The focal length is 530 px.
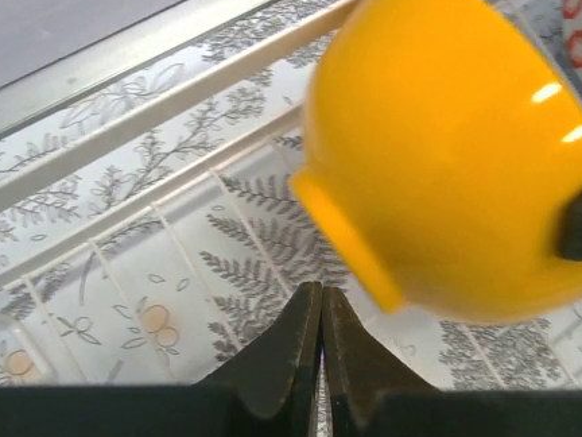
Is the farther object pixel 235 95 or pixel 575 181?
pixel 235 95

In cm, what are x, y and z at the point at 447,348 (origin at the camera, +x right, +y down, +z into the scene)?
(7.5, 6.2, 24.6)

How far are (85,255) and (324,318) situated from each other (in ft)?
0.528

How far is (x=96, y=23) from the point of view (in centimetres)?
27.0

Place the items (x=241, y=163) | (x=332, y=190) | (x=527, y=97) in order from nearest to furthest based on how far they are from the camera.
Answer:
(x=527, y=97) → (x=332, y=190) → (x=241, y=163)

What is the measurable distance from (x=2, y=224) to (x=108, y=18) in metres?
0.113

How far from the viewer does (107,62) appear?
0.908ft

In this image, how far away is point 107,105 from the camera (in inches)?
10.17

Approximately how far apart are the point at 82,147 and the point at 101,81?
0.146 m

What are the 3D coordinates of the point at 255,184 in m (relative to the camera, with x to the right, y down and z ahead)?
(-0.017, -0.016, 0.256)

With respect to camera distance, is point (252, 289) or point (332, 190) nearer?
point (332, 190)

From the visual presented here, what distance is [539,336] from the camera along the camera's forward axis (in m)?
0.251

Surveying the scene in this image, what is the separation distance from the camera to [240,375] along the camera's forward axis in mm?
83

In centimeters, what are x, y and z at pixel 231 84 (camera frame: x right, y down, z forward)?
(-1.8, -4.0, 16.1)

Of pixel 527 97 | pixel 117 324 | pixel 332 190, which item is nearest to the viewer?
pixel 527 97

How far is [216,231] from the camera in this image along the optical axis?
24.9 centimetres

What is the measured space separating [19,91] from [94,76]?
0.120 feet

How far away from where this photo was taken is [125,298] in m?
0.239

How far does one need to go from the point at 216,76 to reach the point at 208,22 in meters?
0.147

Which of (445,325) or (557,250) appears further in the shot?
(445,325)

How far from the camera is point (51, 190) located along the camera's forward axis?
0.247m

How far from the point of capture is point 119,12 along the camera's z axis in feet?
0.897

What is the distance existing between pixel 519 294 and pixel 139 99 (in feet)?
0.665
